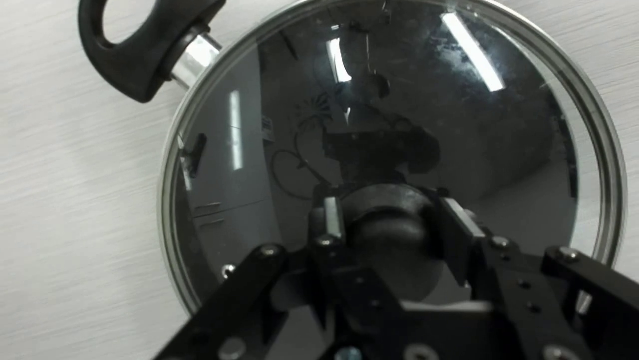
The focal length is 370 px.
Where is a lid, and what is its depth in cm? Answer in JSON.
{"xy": [420, 94], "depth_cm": 21.3}
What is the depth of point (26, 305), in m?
0.345
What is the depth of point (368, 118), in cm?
21.9
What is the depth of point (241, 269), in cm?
10.9
